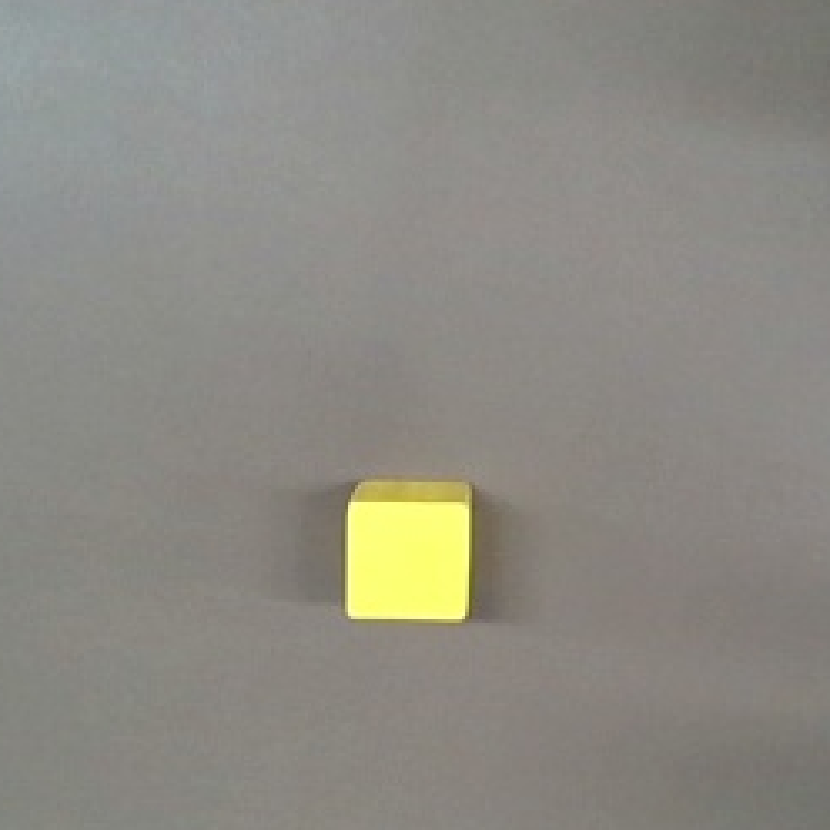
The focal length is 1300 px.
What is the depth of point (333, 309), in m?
0.559
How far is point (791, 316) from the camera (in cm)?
55.9
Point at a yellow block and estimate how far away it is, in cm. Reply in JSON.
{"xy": [406, 527], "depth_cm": 52.3}
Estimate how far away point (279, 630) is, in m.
0.580
